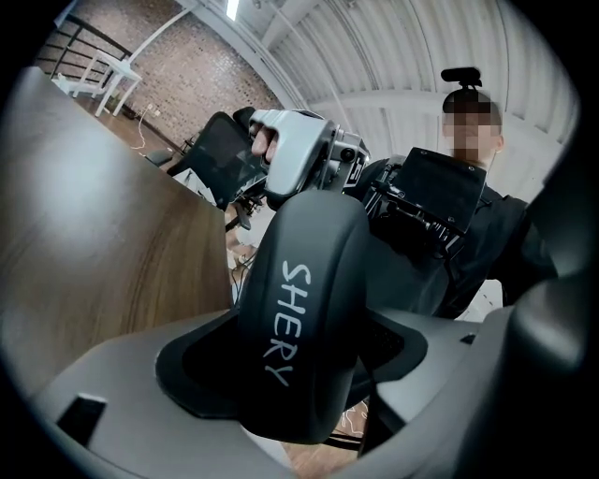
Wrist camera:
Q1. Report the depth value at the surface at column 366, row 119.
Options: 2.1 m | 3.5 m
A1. 2.1 m

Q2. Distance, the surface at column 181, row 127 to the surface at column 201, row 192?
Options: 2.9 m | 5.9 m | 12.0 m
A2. 2.9 m

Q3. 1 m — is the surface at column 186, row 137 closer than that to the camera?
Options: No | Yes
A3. No

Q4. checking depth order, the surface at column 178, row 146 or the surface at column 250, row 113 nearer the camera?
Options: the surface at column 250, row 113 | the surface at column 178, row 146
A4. the surface at column 250, row 113

